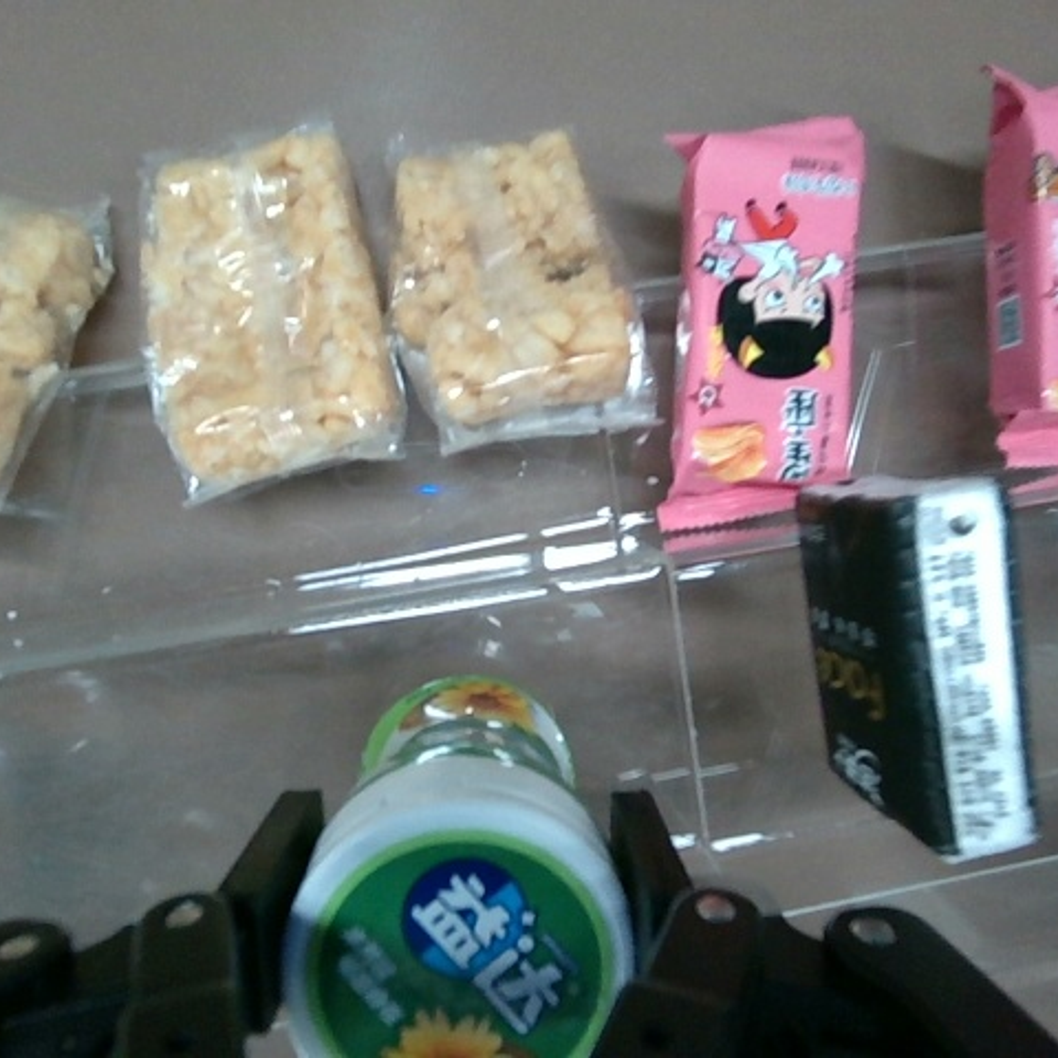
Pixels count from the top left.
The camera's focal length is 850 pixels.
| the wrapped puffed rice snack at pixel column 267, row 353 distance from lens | 25 cm |
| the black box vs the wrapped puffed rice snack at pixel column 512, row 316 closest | the black box |
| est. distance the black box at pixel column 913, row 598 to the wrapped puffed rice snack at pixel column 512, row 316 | 14 cm |
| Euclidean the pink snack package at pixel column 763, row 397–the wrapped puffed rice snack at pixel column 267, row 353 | 14 cm |
